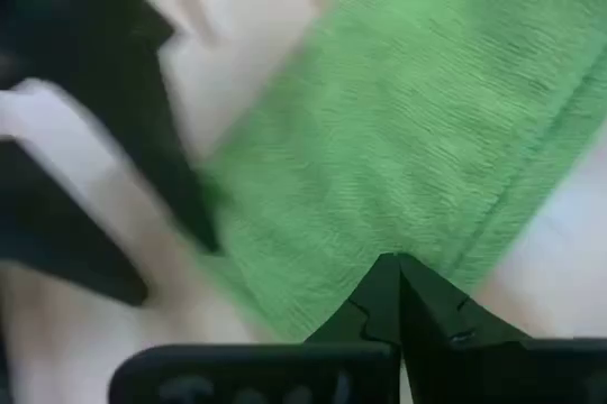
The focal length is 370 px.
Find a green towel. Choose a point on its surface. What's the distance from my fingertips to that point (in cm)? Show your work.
Where the fingertips would meet: at (394, 266), depth ≈ 10.9 cm
Green towel: at (408, 140), depth ≈ 12.0 cm
Forward = object depth − fingertip depth = 12.0 − 10.9 = 1.1 cm
Right of the fingertips ≈ 0.6 cm
Down from the fingertips ≈ -3.9 cm
Distance = √(forward² + right² + down²) = √(1.1² + 0.6² + (-3.9)²) = 4.1 cm
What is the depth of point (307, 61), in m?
0.140
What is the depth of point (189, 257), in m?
0.146
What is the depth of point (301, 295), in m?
0.120
